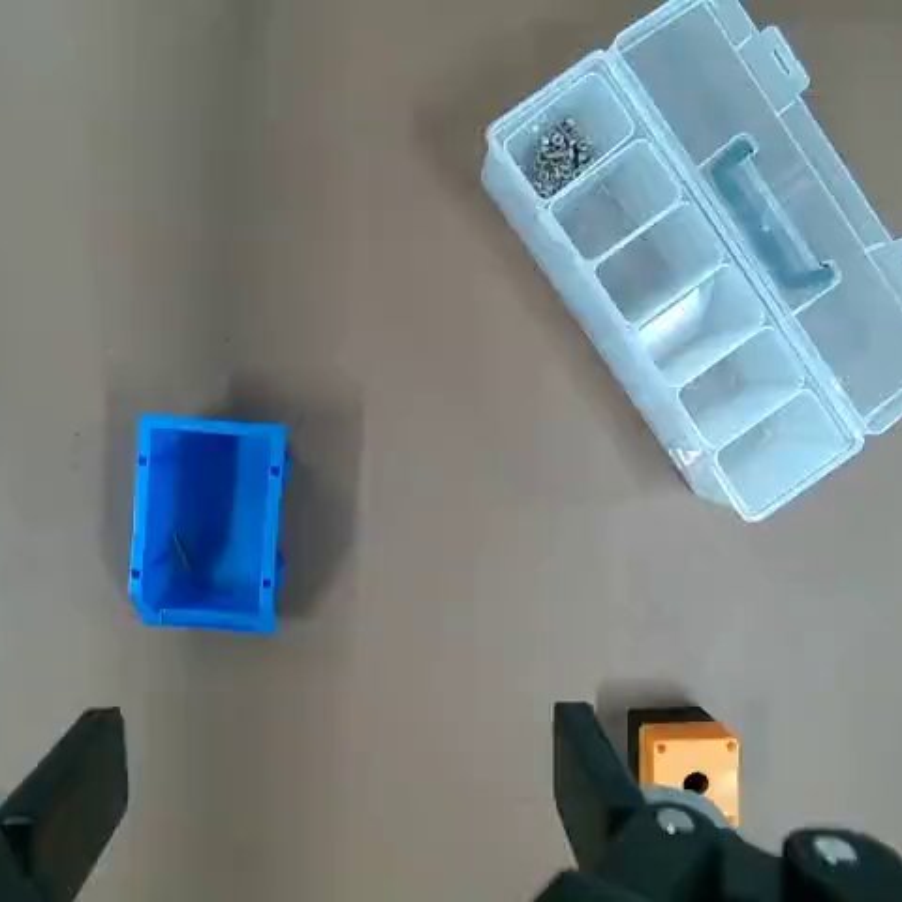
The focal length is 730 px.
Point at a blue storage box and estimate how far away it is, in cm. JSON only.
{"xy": [209, 474], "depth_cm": 63.6}
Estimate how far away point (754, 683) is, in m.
0.651
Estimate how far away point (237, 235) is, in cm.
62.2
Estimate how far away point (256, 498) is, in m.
0.637
